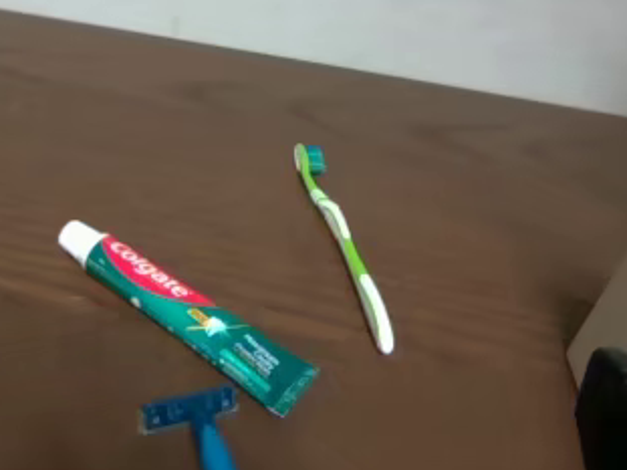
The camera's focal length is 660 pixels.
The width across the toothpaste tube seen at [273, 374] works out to 2.3 cm.
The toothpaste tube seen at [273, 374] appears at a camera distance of 29.2 cm.
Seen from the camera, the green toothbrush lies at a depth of 45.3 cm.
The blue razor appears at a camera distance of 28.1 cm.
